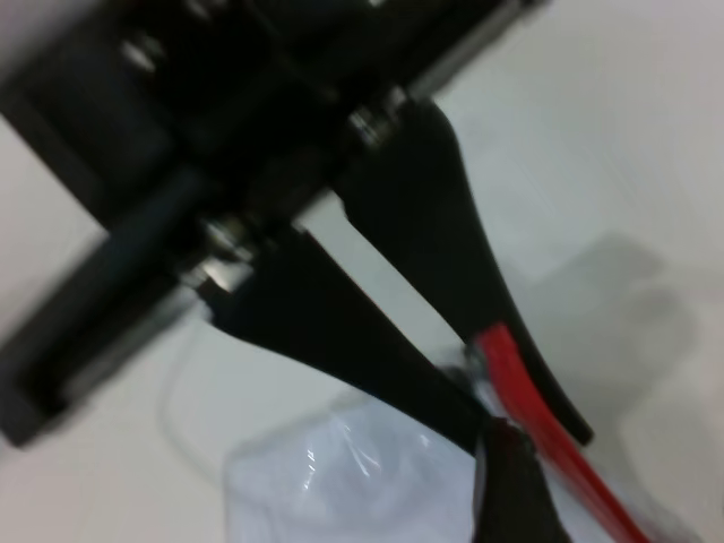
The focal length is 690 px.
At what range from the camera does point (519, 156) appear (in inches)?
12.07

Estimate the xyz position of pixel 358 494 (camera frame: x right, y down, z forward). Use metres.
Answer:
(0.001, 0.083, 0.262)

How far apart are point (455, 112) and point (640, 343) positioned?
14.7 cm

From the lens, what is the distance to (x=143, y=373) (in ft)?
1.120

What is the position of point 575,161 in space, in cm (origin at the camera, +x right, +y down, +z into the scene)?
(9.3, -4.9, 29.3)

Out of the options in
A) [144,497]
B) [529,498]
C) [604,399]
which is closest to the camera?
[529,498]

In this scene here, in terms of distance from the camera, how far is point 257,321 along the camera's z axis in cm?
13.1

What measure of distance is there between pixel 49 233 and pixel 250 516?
0.813 feet

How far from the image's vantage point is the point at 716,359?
0.232 m

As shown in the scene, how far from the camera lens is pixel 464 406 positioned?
0.144 metres

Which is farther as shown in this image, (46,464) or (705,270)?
(46,464)

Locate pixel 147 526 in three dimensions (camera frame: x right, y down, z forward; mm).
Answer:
(-89, 107, 298)

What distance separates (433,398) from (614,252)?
153 mm

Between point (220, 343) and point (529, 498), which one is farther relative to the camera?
point (220, 343)

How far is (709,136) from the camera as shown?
27.2 centimetres

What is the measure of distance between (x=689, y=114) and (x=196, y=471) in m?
0.254

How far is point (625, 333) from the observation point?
25.0 cm

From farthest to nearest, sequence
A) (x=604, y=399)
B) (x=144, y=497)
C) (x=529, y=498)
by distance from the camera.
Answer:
(x=144, y=497), (x=604, y=399), (x=529, y=498)

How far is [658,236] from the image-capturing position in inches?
10.28

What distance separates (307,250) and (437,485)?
0.151m

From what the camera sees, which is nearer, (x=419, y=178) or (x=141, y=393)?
(x=419, y=178)

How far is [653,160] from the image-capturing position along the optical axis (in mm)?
278

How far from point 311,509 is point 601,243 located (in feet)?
0.501
